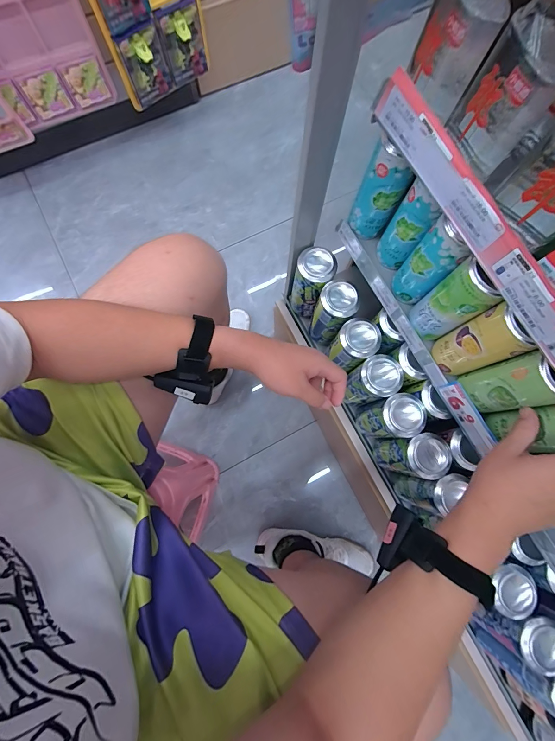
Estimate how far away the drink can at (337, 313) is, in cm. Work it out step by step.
Endpoints: (346, 281), (322, 346)
Real size ≈ 11.8 cm
Size in pixels = √((346 - 322)² + (346 - 281)²) = 69 px
Focal length ≈ 320 px
Distance = focal length · real size / size in pixels = 320 · 11.8 / 69 = 54.7 cm
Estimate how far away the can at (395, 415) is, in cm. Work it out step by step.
Endpoints: (355, 418), (427, 418)
Real size ≈ 11.9 cm
Size in pixels = 427 - 355 = 72 px
Distance = focal length · real size / size in pixels = 320 · 11.9 / 72 = 52.9 cm
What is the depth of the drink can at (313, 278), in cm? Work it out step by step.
Endpoints: (329, 250), (294, 311)
Real size ≈ 12.7 cm
Size in pixels = √((329 - 294)² + (311 - 250)²) = 70 px
Distance = focal length · real size / size in pixels = 320 · 12.7 / 70 = 58.1 cm
